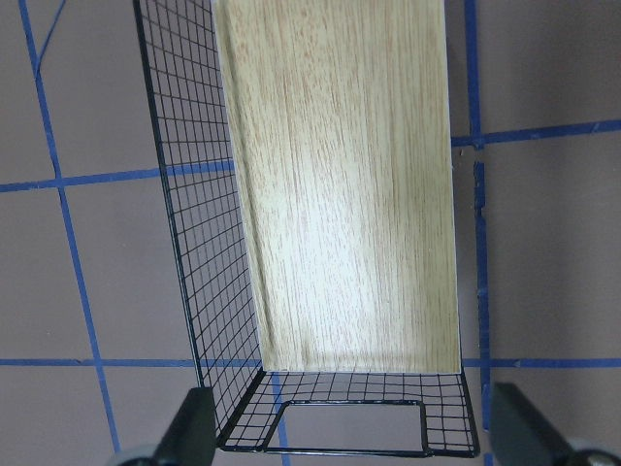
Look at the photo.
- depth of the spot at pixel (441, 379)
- The distance from the camera to the spot at pixel (441, 379) comes out to 0.488 meters.
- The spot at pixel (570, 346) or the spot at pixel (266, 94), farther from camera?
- In terms of distance to the camera, between the spot at pixel (570, 346) and the spot at pixel (266, 94) the larger belongs to the spot at pixel (570, 346).
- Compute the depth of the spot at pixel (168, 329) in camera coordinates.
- Relative to the camera, the spot at pixel (168, 329) sits at a depth of 0.554 meters.
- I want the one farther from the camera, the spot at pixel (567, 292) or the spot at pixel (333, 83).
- Measured from the camera, the farther of the spot at pixel (567, 292) and the spot at pixel (333, 83) is the spot at pixel (567, 292).
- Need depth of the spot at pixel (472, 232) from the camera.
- The image puts the spot at pixel (472, 232) at a depth of 0.455 meters.
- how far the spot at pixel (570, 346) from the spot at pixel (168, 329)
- The direct distance between the spot at pixel (570, 346) and the spot at pixel (168, 329) works out to 0.453 meters.
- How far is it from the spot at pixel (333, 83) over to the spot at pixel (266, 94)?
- The 3D distance between the spot at pixel (333, 83) and the spot at pixel (266, 94) comes to 0.049 meters.
